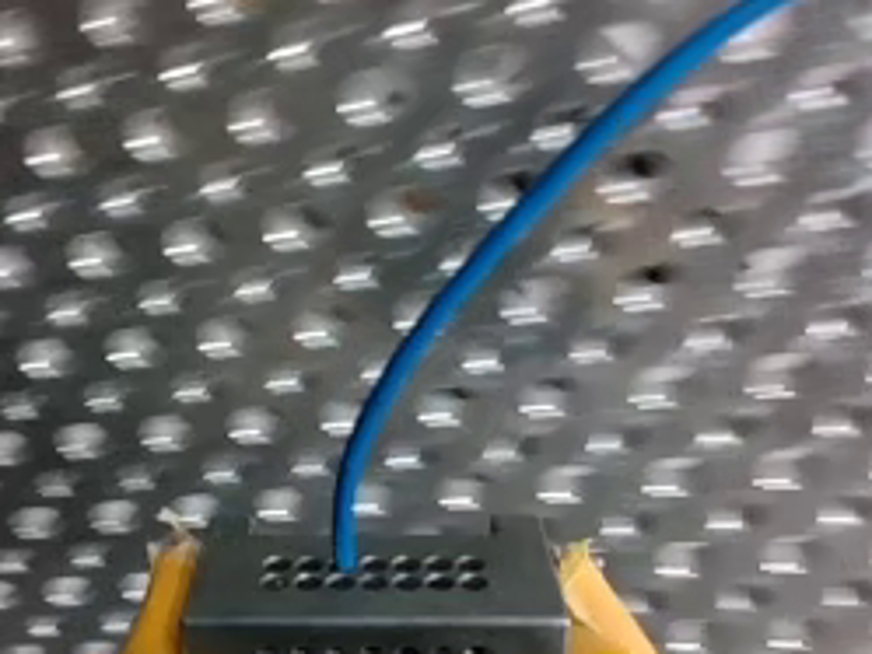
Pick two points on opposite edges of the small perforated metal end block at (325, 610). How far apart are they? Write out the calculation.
Physical size ≈ 4.0 cm
Edges: (186, 614), (561, 605)
Size in pixels = sqrt((561 - 186)^2 + (614 - 605)^2) = 375 px
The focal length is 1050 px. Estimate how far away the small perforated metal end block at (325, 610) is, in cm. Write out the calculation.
Depth = focal length * physical size / size in pixels = 1050 * 4.0 / 375 = 11.2 cm
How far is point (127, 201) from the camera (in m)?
0.194
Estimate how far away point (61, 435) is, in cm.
22.6
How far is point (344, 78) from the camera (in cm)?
17.5
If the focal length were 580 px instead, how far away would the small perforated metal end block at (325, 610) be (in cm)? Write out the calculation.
Depth = focal length * physical size / size in pixels = 580 * 4.0 / 375 = 6.2 cm
